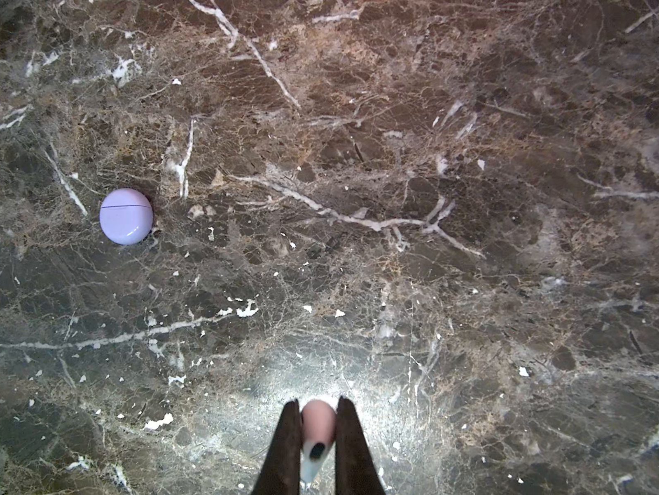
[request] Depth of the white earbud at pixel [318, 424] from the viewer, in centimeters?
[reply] 8.5 centimeters
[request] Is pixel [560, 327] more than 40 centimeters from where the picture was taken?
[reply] no
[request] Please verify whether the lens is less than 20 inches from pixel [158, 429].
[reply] yes
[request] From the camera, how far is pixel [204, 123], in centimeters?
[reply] 26.5 centimeters
